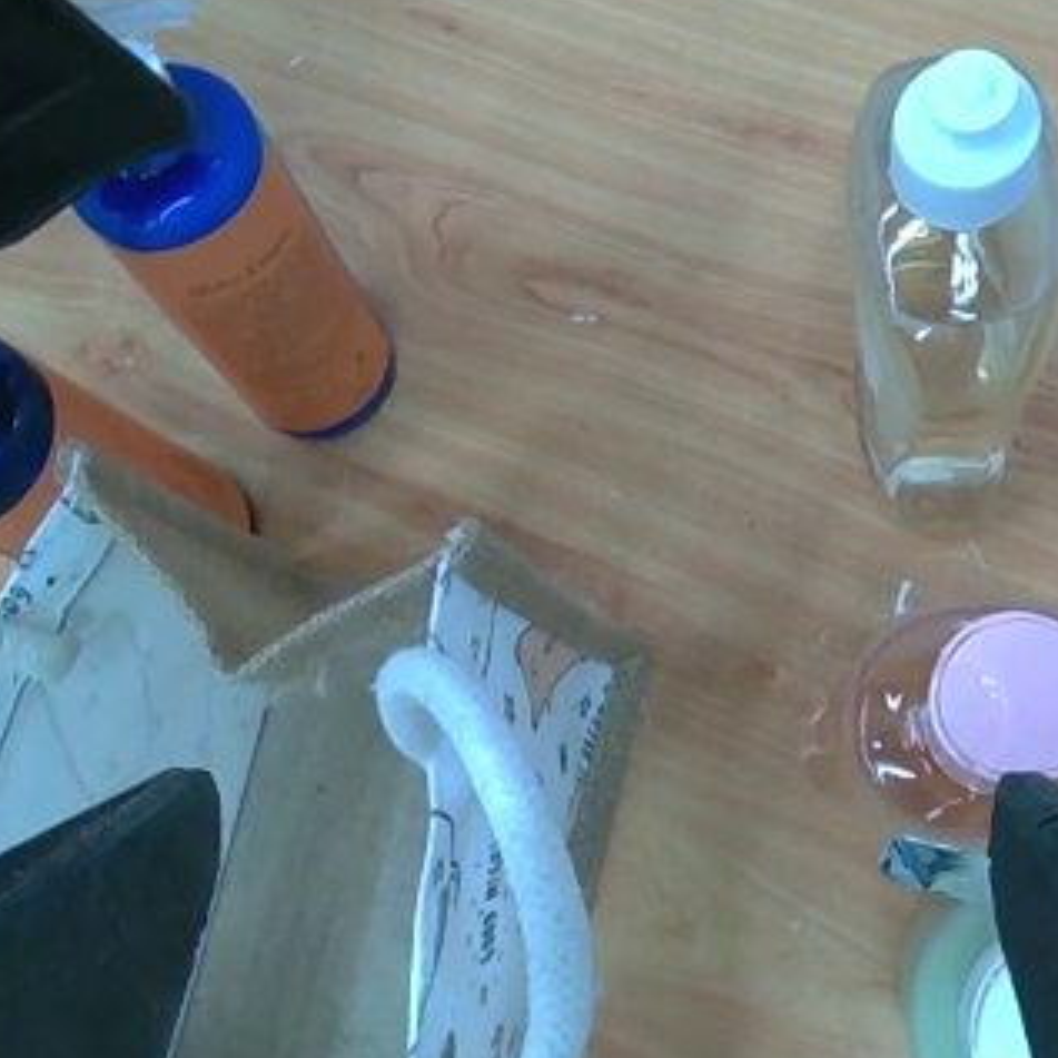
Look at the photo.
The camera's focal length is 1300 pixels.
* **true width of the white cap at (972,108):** 3.0 centimetres
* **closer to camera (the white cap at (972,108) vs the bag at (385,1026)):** The white cap
